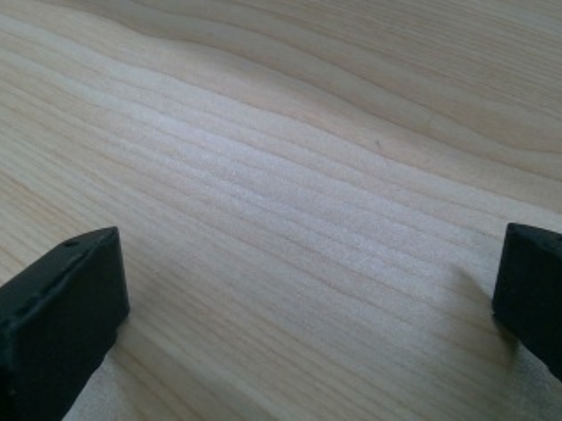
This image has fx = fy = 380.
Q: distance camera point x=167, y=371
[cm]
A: I'd estimate 8.9 centimetres.
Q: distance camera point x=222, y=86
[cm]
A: I'd estimate 12.8 centimetres.
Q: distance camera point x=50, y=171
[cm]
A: I'd estimate 11.2 centimetres.
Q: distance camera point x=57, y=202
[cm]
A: I'd estimate 10.8 centimetres.
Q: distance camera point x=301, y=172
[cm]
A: I'd estimate 11.3 centimetres.
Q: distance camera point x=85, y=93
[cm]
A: I'd estimate 12.6 centimetres.
